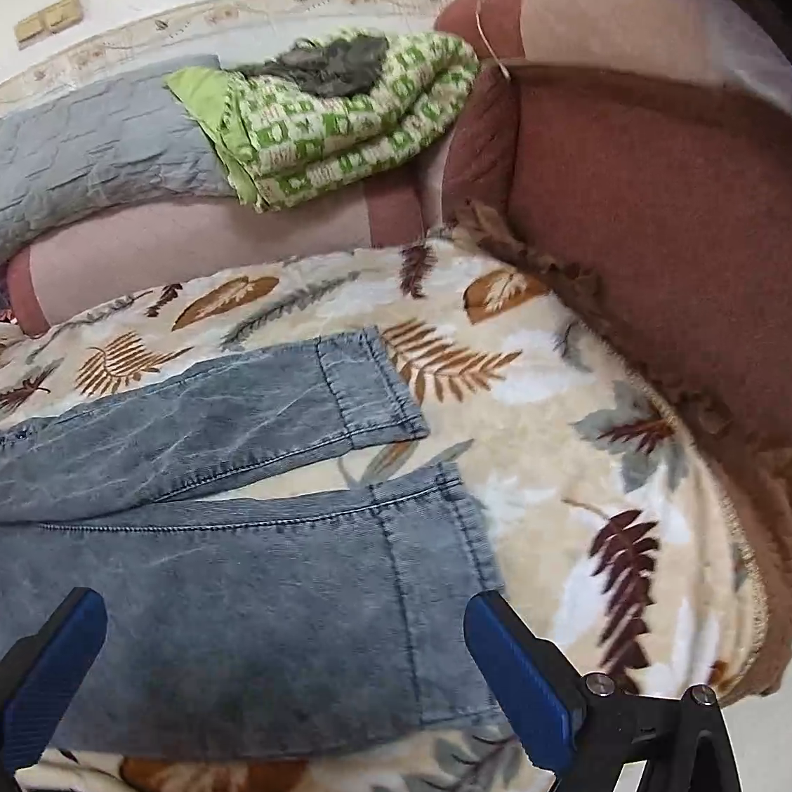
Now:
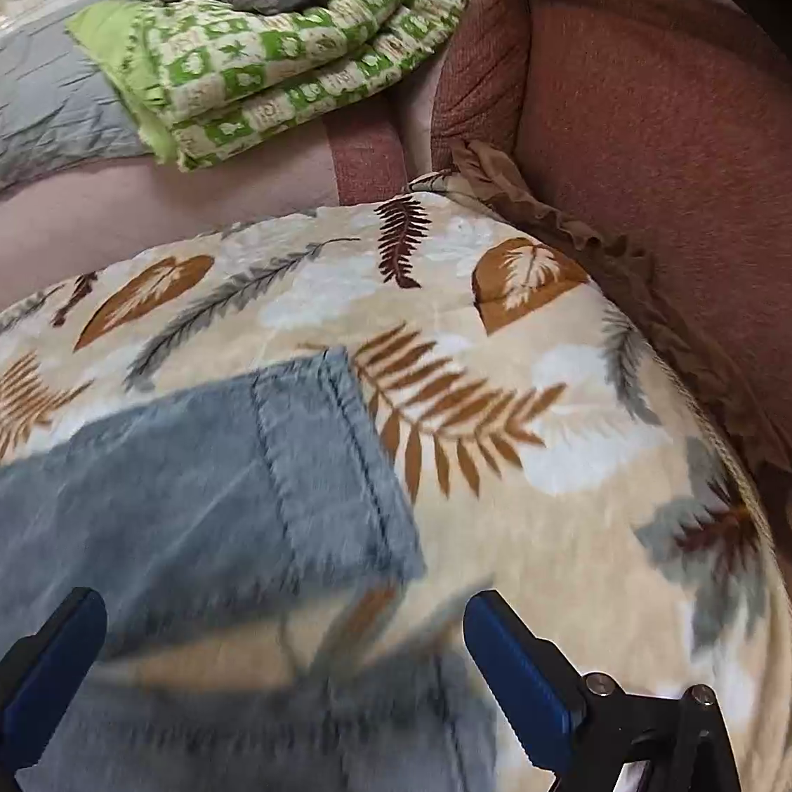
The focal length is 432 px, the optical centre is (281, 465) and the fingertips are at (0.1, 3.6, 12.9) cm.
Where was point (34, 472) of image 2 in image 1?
[148, 395]
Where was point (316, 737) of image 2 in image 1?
[365, 512]
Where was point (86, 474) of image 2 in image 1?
[201, 386]
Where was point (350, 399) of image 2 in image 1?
[380, 353]
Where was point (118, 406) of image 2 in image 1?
[219, 355]
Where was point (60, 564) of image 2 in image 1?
[184, 431]
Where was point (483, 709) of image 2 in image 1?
[475, 499]
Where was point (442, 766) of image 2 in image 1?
[451, 524]
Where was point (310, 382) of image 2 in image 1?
[355, 343]
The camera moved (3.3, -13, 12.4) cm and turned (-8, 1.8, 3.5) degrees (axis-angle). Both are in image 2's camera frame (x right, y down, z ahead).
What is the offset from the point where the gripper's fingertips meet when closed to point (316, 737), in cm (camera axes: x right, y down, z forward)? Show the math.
In image 1: (365, 512)
Lens distortion: too large to triangulate
Depth ≈ 16.0 cm
Right of the camera ≈ 1.5 cm
Down from the camera ≈ 11.8 cm
From the fingertips = (right, down, depth) − fingertips = (1.5, 11.8, 16.0) − (0.1, 3.6, 12.9) = (1.4, 8.2, 3.1) cm
Between the fingers? no
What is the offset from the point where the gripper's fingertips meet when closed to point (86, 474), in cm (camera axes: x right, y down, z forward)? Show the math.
In image 1: (201, 386)
Lens distortion: small
Without the rotation = (201, 386) rotated by (8, -1.8, -3.5) degrees = (177, 327)
Disparity in y = 327 − 474 = -147 px
Pixels from centre = 327 − 465 = -138 px
Depth = (focal length × move down − pixels from centre × move ahead) ÷ disparity = (432 × (-13) − (-138) × 12.4) ÷ (-147) = (-5616 − (-1711.2)) ÷ (-147) = -3904.8 ÷ (-147) = 26.6 cm
Right of the camera ≈ -12.9 cm
Down from the camera ≈ 0.6 cm
From the fingertips = (right, down, depth) − fingertips = (-12.9, 0.6, 26.6) − (0.1, 3.6, 12.9) = (-13.0, -3.0, 13.7) cm
Between the fingers? no
